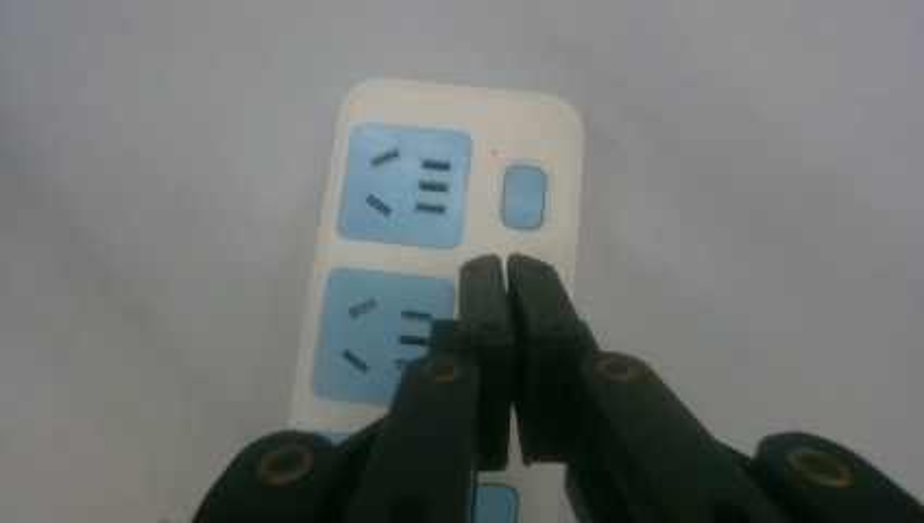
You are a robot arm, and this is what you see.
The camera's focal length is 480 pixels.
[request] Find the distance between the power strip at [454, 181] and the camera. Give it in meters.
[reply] 0.131
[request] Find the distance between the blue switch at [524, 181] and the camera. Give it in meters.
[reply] 0.132
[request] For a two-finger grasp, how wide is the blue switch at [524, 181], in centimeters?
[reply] 1.1
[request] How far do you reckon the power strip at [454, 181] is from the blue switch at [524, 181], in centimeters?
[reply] 1.9
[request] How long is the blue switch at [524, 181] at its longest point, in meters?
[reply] 0.018
